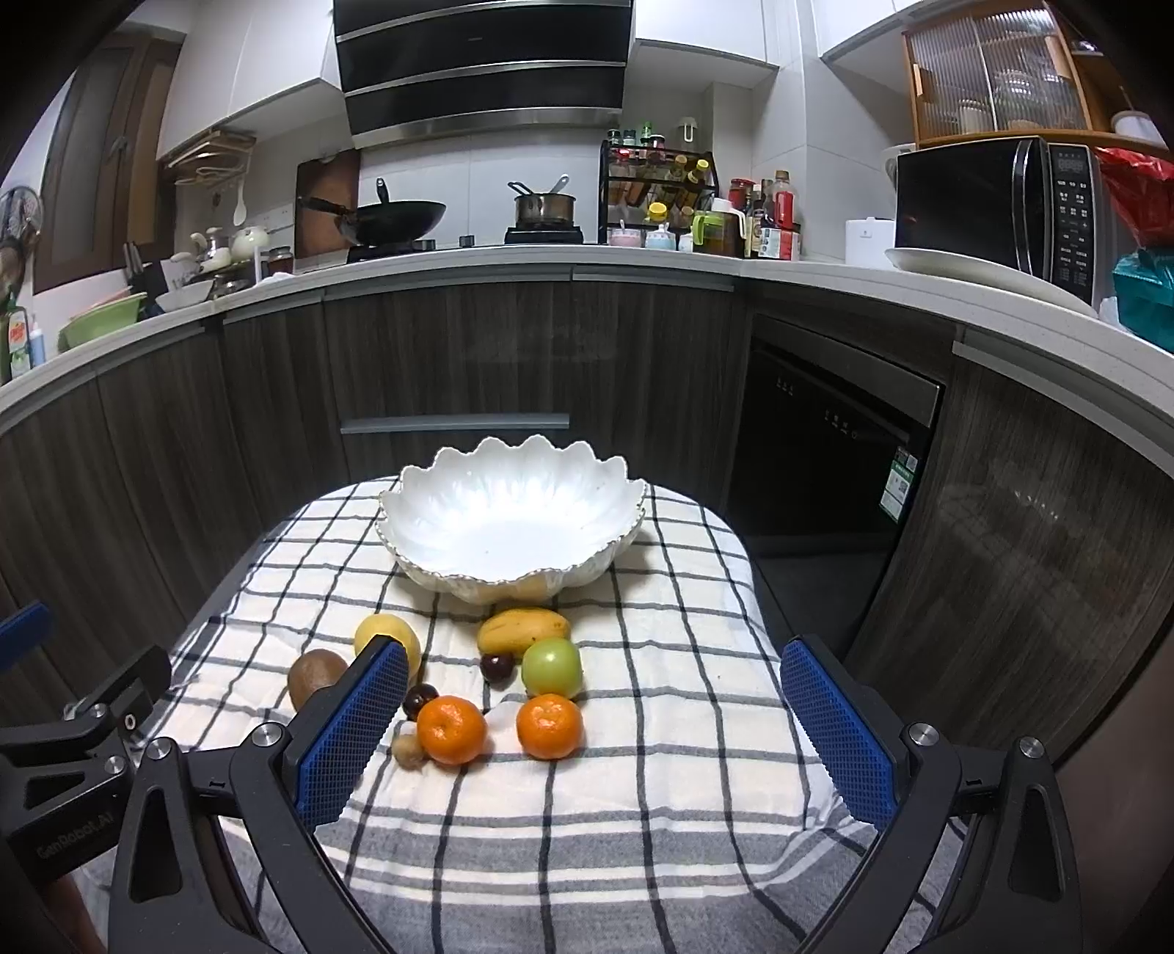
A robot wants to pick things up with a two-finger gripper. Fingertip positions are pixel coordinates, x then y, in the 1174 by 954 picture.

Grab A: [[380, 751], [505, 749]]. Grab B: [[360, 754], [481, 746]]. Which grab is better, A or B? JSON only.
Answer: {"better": "A", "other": "finger_hits_object"}

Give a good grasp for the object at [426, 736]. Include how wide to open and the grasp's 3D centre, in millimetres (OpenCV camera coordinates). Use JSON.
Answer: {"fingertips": [[382, 743], [503, 738]], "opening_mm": 89, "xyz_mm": [-106, 163, 271]}

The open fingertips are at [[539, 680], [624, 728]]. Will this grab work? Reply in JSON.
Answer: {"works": false, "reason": "slips"}

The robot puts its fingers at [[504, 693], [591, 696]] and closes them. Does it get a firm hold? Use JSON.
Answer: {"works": false, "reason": "misses"}

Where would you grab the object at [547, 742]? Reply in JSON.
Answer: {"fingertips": [[503, 737], [597, 731]]}

